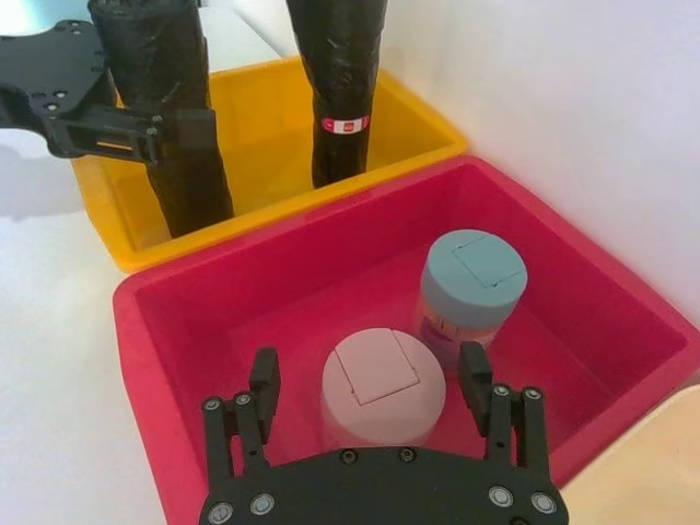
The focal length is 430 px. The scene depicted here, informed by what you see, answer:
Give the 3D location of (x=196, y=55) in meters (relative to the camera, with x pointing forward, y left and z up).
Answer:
(0.218, 0.077, 0.106)

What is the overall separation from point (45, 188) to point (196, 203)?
16.9 centimetres

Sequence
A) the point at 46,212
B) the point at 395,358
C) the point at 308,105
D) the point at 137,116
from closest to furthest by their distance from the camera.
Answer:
the point at 395,358, the point at 137,116, the point at 46,212, the point at 308,105

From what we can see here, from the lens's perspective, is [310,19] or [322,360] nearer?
[310,19]

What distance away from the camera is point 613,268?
233 millimetres

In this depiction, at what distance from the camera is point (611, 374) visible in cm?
24.8

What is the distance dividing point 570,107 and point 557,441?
185 millimetres

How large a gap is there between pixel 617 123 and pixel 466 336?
0.13 meters

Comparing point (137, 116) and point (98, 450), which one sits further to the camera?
point (98, 450)

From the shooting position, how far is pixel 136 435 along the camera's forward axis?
231 mm

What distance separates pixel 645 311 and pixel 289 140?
30.8 centimetres

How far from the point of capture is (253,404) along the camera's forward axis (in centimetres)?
14.4

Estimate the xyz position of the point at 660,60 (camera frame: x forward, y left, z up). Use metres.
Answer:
(0.192, -0.141, 0.091)

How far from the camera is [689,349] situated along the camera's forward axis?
7.87 inches

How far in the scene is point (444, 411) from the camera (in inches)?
9.25

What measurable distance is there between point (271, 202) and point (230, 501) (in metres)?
0.27

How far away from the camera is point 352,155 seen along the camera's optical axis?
1.015 ft

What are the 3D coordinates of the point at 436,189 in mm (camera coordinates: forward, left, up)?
(290, -60, 49)

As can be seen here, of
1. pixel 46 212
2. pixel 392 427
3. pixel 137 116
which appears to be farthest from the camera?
pixel 46 212

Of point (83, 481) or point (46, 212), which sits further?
point (46, 212)

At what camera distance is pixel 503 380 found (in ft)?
0.85

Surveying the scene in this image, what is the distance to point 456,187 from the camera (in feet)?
0.98

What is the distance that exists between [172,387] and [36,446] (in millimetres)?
108
